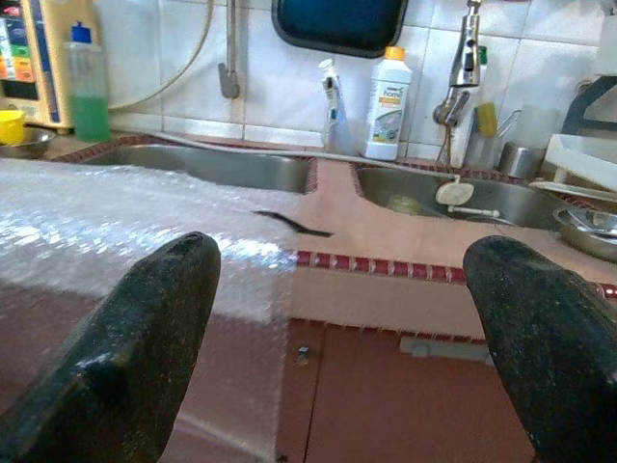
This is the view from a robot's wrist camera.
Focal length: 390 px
> Depth-wise, how much farther is the spot at pixel (263, 122) than the spot at pixel (254, 220) in mm? No need to be exact. Answer in a sentence.
From the viewpoint, the spot at pixel (263, 122) is farther than the spot at pixel (254, 220) by approximately 471 millimeters.
> Depth-wise, how much farther is the spot at pixel (447, 49) than the spot at pixel (240, 398) in mm? No need to be exact. Answer in a sentence.
From the viewpoint, the spot at pixel (447, 49) is farther than the spot at pixel (240, 398) by approximately 379 millimeters.
> Depth-wise, how much farther is the spot at pixel (186, 47) than the spot at pixel (413, 351) in mm? No need to be exact. Answer in a sentence.
From the viewpoint, the spot at pixel (186, 47) is farther than the spot at pixel (413, 351) by approximately 346 millimeters.
